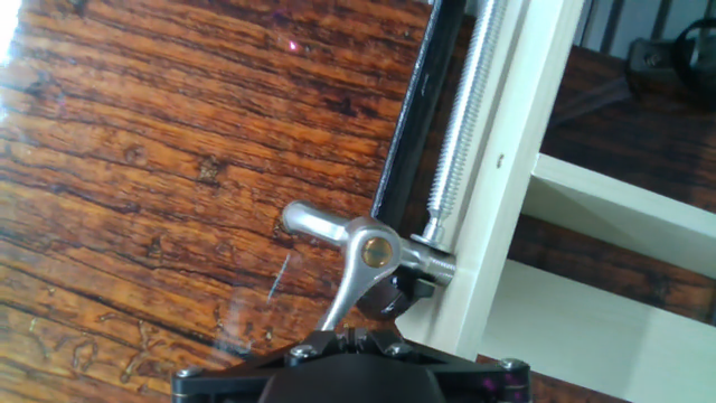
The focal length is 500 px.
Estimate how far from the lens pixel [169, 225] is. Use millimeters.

419 mm

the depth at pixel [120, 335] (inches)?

16.4 in

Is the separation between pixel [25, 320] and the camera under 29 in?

yes

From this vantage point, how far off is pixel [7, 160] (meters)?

0.415 m

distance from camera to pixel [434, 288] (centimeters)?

29.8 cm

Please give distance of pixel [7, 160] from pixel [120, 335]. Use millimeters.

170 mm

